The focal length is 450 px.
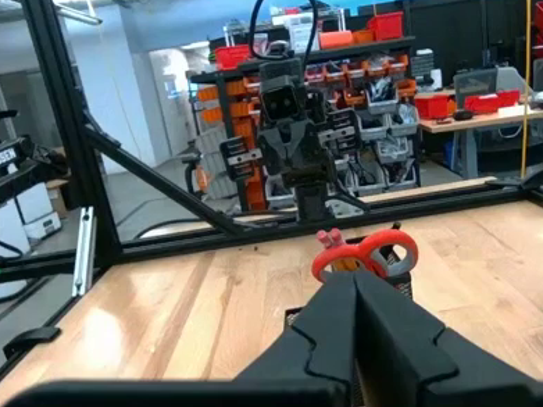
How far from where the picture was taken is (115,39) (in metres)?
4.787

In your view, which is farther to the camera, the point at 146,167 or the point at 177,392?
the point at 146,167

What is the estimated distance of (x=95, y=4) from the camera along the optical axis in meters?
4.721

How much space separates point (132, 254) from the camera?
2.559 feet

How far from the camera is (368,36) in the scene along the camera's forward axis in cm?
228.7

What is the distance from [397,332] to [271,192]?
7.820ft

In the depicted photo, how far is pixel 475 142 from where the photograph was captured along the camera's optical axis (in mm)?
2542

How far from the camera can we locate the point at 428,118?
2.527m

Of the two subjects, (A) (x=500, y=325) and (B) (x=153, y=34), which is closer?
(A) (x=500, y=325)

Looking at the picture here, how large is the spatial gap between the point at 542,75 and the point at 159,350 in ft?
11.295

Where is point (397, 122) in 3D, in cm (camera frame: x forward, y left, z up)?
(222.3, -64.0, 40.5)

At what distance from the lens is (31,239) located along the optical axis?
367.7 cm

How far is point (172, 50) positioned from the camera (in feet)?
16.142

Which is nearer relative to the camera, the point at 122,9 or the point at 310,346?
the point at 310,346

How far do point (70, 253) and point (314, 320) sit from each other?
0.822 metres

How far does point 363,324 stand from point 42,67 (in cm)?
74.5

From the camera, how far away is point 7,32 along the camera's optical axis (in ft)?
14.741

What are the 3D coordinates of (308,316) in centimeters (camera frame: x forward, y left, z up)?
(7.7, -0.7, -2.0)

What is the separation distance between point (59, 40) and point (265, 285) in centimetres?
48.0

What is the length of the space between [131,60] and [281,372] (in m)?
5.232

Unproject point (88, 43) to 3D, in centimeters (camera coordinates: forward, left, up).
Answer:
(477.4, 187.2, 163.9)

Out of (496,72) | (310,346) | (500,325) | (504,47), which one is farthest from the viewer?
(504,47)

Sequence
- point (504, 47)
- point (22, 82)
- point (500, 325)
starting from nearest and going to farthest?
point (500, 325) → point (504, 47) → point (22, 82)
